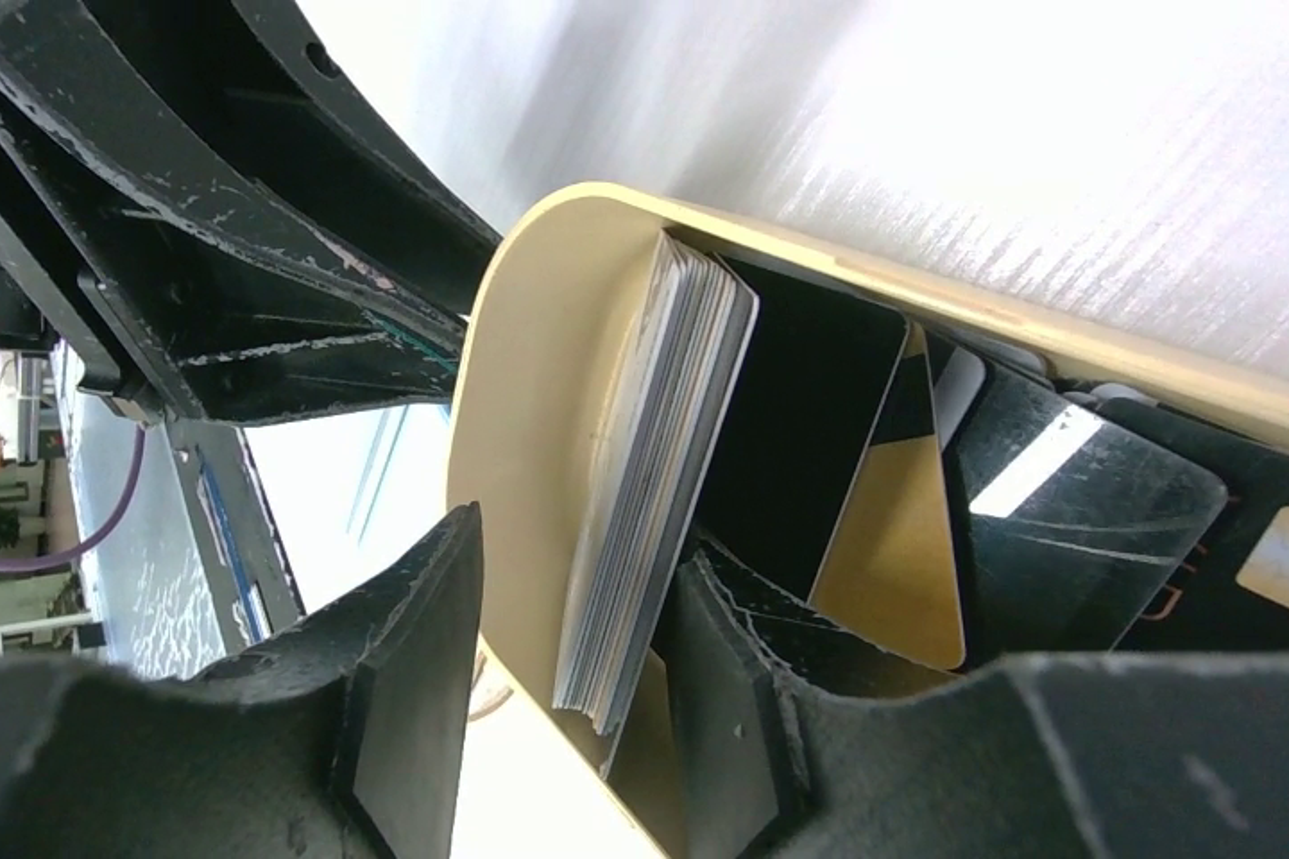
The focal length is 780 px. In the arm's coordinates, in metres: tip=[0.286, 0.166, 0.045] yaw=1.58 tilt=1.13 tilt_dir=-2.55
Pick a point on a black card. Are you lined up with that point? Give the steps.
Black card: at (1218, 612)
Going straight down, the gripper lands at: (700, 502)
Gap right in the picture ≈ 0.094 m
Gap up in the picture ≈ -0.005 m
Picture right, in the arm's axes = (cos(yaw), sin(yaw)) = (cos(1.58), sin(1.58)) = (-0.009, 1.000)
Picture up, in the arm's axes = (-sin(yaw), cos(yaw)) = (-1.000, -0.009)
Move = gap right × picture right + gap up × picture up = 0.094 × (-0.009, 1.000) + (-0.005) × (-1.000, -0.009) = (0.004, 0.094) m
Goal = tip + move = (0.286, 0.166) + (0.004, 0.094) = (0.290, 0.260) m
Length of the move = √(0.004² + 0.094²) = 0.094 m
Lined up (within 0.02 m)? 0.094 ≥ 0.02, so no
